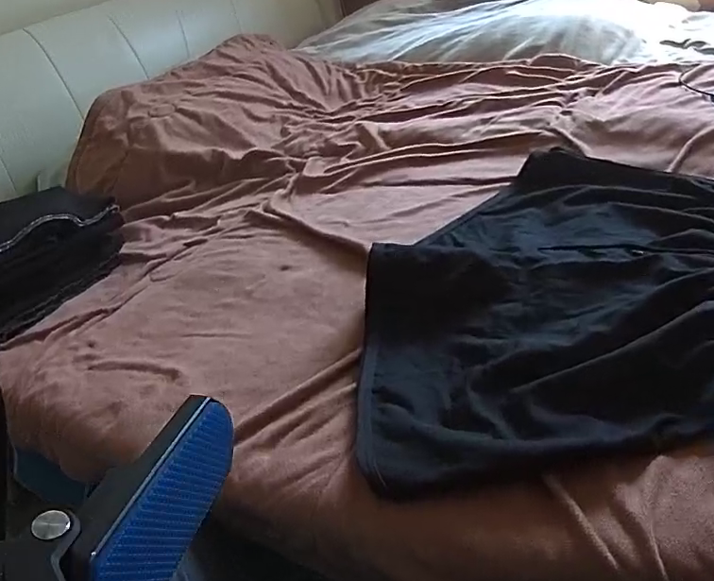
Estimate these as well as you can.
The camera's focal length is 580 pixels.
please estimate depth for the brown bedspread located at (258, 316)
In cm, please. Its depth is about 58.5 centimetres.
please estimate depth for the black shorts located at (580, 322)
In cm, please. Its depth is about 40.7 centimetres.
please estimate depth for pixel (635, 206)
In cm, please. Its depth is about 55.0 centimetres.
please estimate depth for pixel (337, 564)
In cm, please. Its depth is about 32.8 centimetres.
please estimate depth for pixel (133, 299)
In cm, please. Its depth is about 68.2 centimetres.
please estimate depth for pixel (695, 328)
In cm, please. Its depth is about 35.4 centimetres.
